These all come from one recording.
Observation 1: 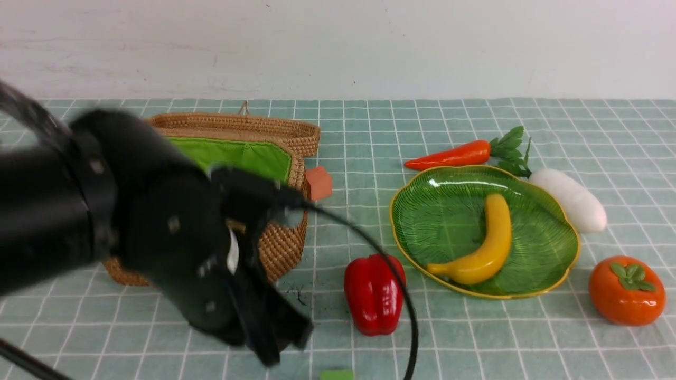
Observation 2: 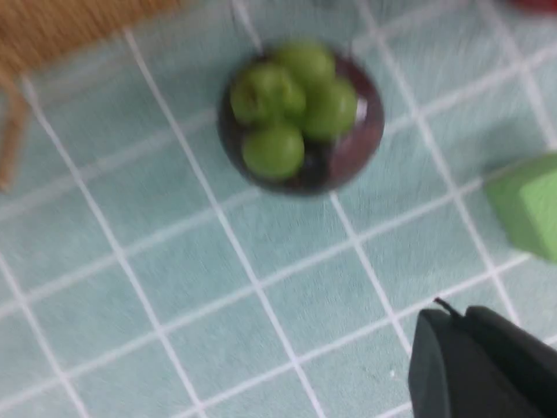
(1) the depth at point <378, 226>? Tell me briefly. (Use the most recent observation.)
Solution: Estimated at 24.7 centimetres.
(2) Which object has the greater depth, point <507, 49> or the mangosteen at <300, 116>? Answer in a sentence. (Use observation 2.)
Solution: It would be point <507, 49>.
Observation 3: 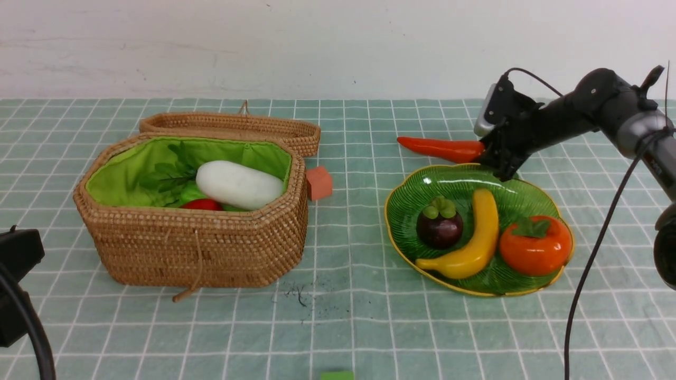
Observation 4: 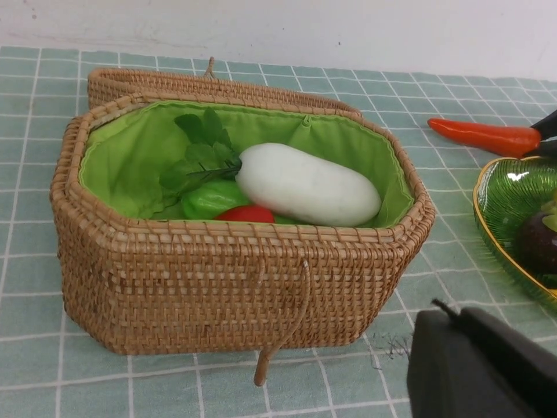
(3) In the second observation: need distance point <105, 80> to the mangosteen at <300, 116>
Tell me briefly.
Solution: 10.3 centimetres
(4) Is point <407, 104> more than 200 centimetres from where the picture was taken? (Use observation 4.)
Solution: no
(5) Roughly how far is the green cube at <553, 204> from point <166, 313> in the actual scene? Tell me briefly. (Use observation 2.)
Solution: 16.9 centimetres
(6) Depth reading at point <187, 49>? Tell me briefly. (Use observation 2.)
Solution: Somewhere near 24.3 centimetres.
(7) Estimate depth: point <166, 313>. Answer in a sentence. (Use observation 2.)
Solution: I'd estimate 24.0 centimetres.
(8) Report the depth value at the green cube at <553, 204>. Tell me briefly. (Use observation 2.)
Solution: 21.1 centimetres, roughly.
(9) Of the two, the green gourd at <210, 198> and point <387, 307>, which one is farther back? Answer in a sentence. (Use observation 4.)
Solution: The more distant is point <387, 307>.
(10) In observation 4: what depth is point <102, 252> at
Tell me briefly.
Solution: Looks like 31.2 centimetres.
